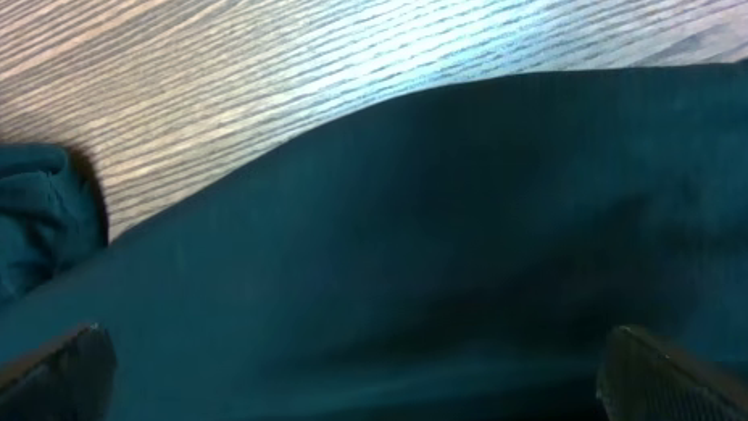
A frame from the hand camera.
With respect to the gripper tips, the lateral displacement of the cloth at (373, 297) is 0.7 centimeters right.
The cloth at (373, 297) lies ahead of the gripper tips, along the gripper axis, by 11.5 centimeters.
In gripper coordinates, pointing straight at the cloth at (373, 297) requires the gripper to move down.
